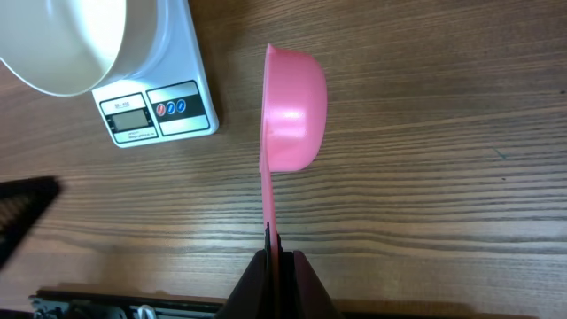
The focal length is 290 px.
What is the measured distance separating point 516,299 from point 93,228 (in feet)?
1.846

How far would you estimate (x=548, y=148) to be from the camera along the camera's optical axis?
24.8 cm

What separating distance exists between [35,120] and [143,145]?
0.627 ft

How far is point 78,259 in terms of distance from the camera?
48.6cm

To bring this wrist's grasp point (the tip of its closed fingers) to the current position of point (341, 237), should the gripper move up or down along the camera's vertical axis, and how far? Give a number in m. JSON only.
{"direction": "down", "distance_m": 0.054}

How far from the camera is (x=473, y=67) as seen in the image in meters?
0.247

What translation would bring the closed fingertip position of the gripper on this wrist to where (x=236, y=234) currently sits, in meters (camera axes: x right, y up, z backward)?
(-0.057, -0.063, -0.278)

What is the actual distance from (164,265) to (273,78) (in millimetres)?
390

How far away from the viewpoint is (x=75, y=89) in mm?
261

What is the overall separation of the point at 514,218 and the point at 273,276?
0.296 m

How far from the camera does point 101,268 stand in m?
0.474

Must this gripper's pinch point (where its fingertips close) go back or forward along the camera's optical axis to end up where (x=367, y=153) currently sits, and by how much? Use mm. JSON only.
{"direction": "forward", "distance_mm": 199}

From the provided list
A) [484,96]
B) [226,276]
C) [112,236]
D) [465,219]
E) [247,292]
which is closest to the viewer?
[247,292]

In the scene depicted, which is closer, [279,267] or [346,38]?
[279,267]

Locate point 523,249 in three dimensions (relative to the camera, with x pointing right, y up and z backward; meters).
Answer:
(0.237, -0.088, -0.277)

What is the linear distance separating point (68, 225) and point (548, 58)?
64.2cm

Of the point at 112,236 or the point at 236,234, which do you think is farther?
the point at 112,236

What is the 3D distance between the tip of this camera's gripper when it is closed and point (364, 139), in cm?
22.1

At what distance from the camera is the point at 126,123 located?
1.146 ft

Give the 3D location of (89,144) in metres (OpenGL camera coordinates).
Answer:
(-0.268, 0.020, -0.401)

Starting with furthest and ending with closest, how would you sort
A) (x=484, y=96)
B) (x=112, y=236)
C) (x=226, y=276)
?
(x=112, y=236)
(x=226, y=276)
(x=484, y=96)

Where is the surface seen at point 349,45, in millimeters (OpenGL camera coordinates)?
(65, 107, -270)

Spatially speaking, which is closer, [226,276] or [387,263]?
[387,263]

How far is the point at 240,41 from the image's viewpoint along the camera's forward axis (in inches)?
11.74

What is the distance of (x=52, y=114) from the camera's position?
40.5 centimetres

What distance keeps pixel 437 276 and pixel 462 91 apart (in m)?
0.197

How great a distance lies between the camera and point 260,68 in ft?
0.987
